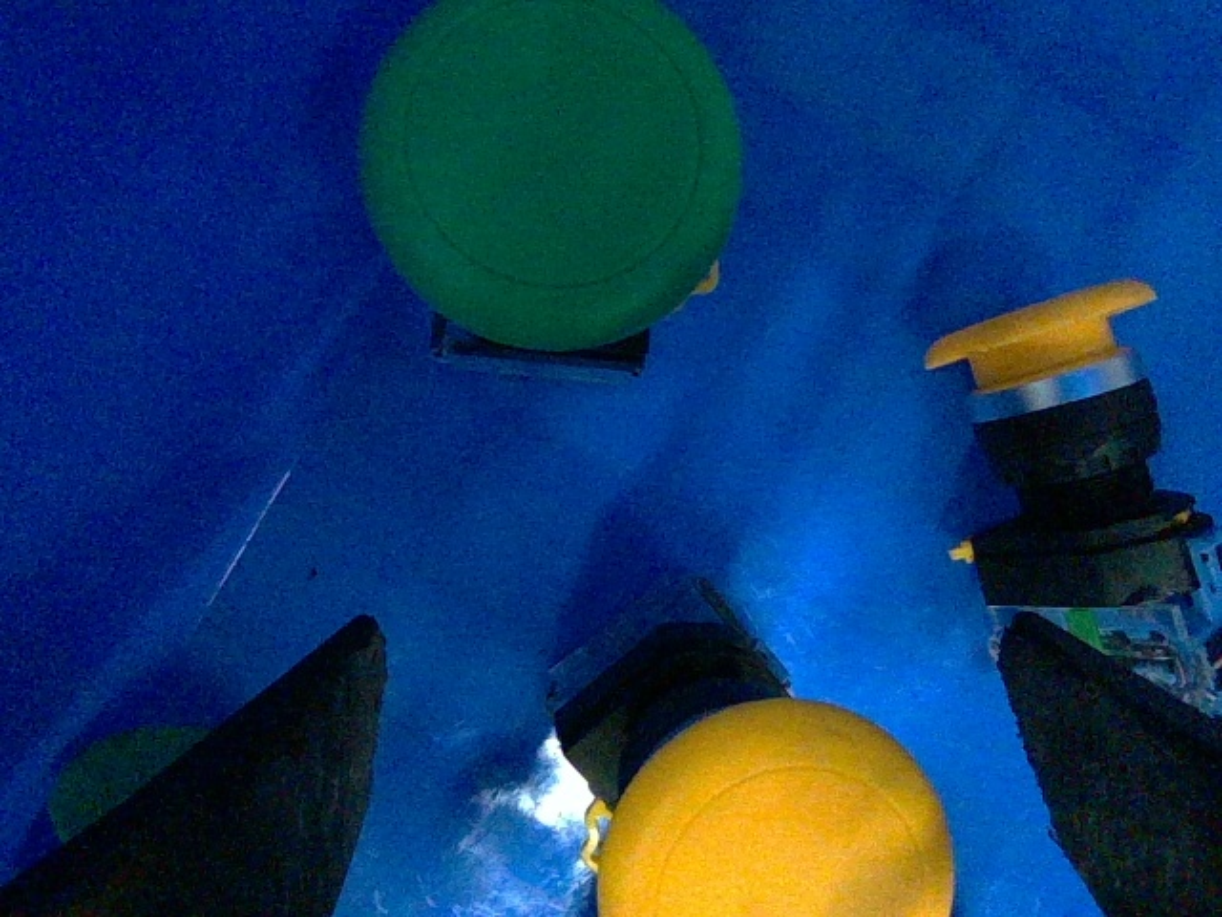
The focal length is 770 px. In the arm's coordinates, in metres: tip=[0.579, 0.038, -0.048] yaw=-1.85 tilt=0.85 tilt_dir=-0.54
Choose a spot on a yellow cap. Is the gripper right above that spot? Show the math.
Yellow cap: pixel (783, 807)
Where the gripper would land: (599, 646)
Gap right in the image ~ 0.002 m
Gap up in the image ~ -0.019 m
Image right, in the arm's axes = (cos(yaw), sin(yaw)) = (cos(-1.85), sin(-1.85)) = (-0.276, -0.961)
Image up, in the arm's axes = (-sin(yaw), cos(yaw)) = (0.961, -0.276)
Move = gap right * image right + gap up * image up = 0.002 * (-0.276, -0.961) + (-0.019) * (0.961, -0.276) = (-0.019, 0.003) m
Target = tip + move = (0.579, 0.038) + (-0.019, 0.003) = (0.560, 0.041) m
Length of the move = sqrt((-0.019)**2 + 0.003**2) = 0.019 m
Lined up (within 0.02 m)? 0.019 < 0.02, so yes
